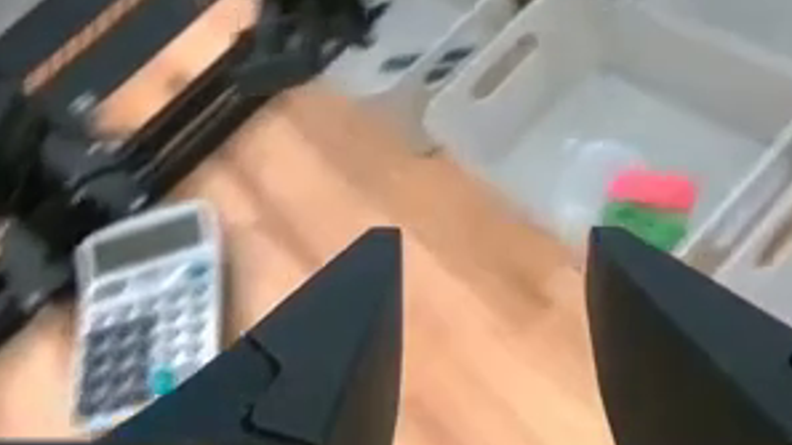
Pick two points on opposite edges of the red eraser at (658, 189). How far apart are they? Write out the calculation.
Actual size ≈ 5.1 cm
Opposite edges: (612, 182), (697, 196)
Apparent size = √((697 − 612)² + (196 − 182)²) = 86 px
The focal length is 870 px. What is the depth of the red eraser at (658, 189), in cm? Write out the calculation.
Depth = focal length × actual size / apparent size = 870 × 5.1 / 86 = 51.6 cm
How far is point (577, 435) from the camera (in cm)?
45.5
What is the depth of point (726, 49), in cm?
47.8
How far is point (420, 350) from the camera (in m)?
0.529
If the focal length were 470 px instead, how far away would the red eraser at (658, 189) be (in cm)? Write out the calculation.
Depth = focal length × actual size / apparent size = 470 × 5.1 / 86 = 27.9 cm
